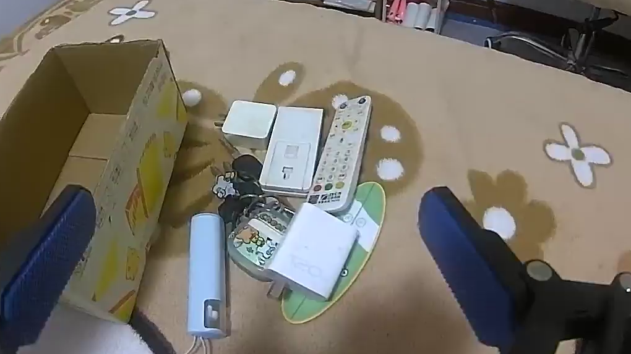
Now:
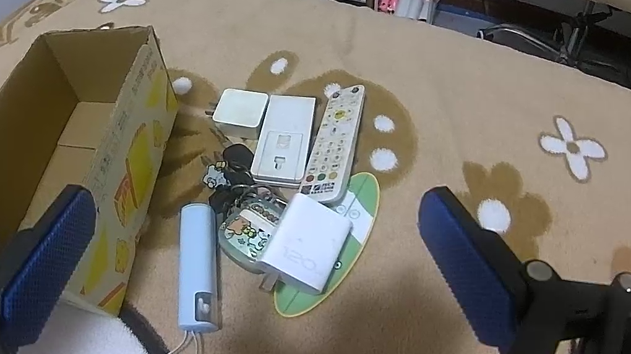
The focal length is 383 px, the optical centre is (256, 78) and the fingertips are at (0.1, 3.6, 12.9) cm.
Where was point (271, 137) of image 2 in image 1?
[279, 147]
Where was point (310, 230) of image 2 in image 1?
[316, 238]
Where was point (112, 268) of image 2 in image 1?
[122, 275]
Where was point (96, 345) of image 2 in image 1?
[105, 350]
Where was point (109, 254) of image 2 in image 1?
[119, 261]
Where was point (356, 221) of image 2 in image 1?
[362, 229]
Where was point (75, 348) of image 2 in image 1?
[85, 353]
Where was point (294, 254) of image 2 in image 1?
[300, 261]
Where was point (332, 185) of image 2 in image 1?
[339, 194]
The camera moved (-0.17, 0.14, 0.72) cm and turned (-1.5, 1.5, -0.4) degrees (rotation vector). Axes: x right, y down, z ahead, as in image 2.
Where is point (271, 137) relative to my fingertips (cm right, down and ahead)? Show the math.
In image 1: (279, 147)
Lens distortion: small
Without the rotation = (279, 147) rotated by (1.5, -1.5, 0.4) degrees = (268, 137)
Shift in x = 268 - 271 = -3 px, too small to triangulate
Depth ≈ 36.1 cm
Right of the camera = (x - centre x) * depth / focal length = (271 - 256) * 36.1 / 383 = 1.4 cm
Down from the camera = (y - centre y) * depth / focal length = (137 - 78) * 36.1 / 383 = 5.6 cm
Offset = (right, down, depth) - fingertips = (1.4, 5.6, 36.1) - (0.1, 3.6, 12.9) = (1.3, 2.0, 23.2) cm
Between the fingers? no
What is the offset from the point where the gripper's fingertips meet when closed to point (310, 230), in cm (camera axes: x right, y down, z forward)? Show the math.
In image 1: (316, 238)
Lens distortion: small
Without the rotation = (316, 238) rotated by (1.5, -1.5, 0.4) degrees = (304, 226)
Shift in x = 304 - 310 = -6 px, too small to triangulate
Depth ≈ 25.6 cm
Right of the camera ≈ 3.9 cm
Down from the camera ≈ 10.8 cm
Offset = (right, down, depth) - fingertips = (3.9, 10.8, 25.6) - (0.1, 3.6, 12.9) = (3.8, 7.2, 12.7) cm
Between the fingers? no
